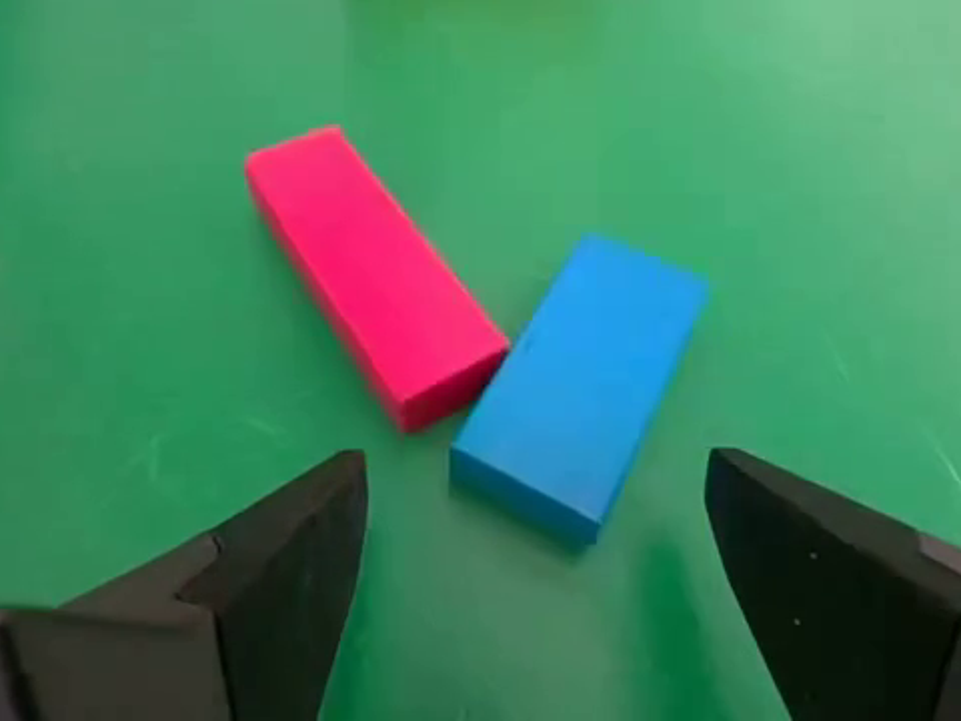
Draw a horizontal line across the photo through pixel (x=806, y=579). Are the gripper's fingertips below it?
Nope.
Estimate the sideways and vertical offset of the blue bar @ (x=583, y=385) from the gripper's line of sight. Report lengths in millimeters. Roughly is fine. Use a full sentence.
You point straight at the blue bar @ (x=583, y=385) after moving 10 millimetres to the right and 10 millimetres up.
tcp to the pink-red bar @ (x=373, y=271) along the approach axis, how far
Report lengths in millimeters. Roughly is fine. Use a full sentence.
The forward distance from the fingertips along the gripper's pointing direction to the pink-red bar @ (x=373, y=271) is 37 millimetres.
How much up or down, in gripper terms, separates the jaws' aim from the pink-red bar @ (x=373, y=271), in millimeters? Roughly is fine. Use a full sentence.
The vertical component of the pink-red bar @ (x=373, y=271)'s offset from the gripper axis, in the wrist image, is 27 millimetres up.
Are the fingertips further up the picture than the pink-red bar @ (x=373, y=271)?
Nope.
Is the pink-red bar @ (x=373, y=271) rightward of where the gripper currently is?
Nope.
